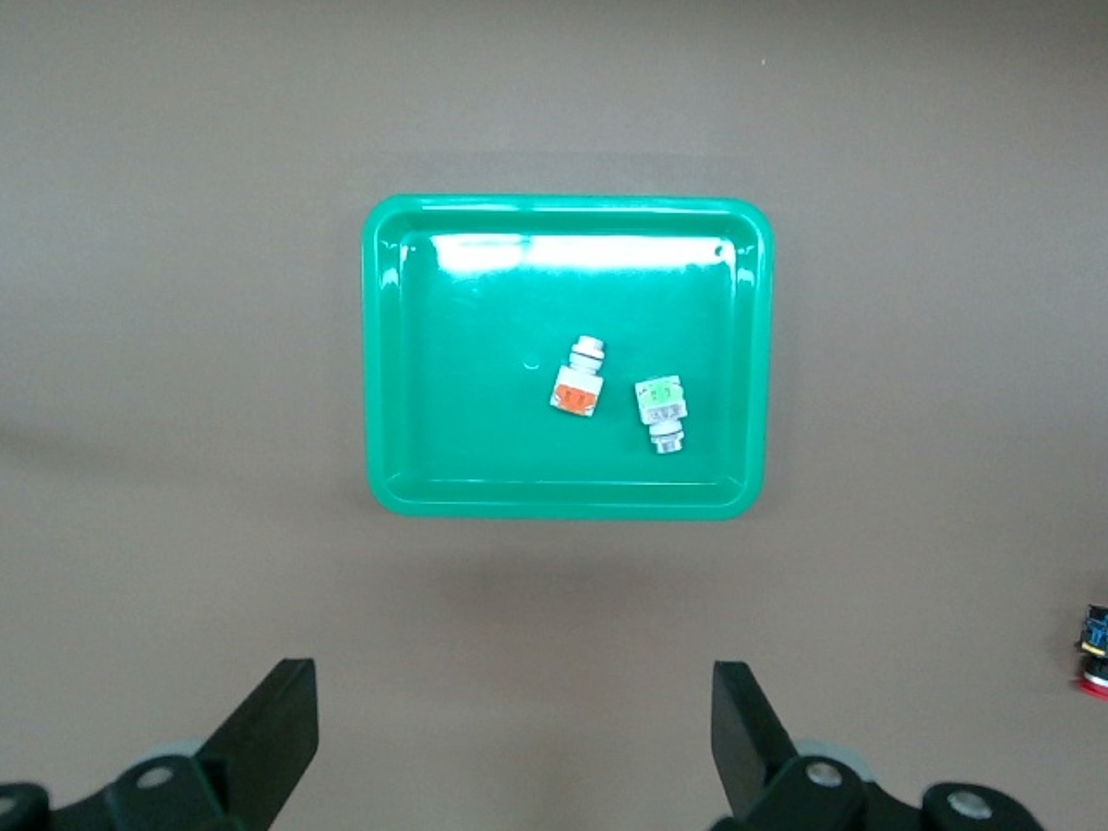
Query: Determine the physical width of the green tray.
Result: 0.329 m
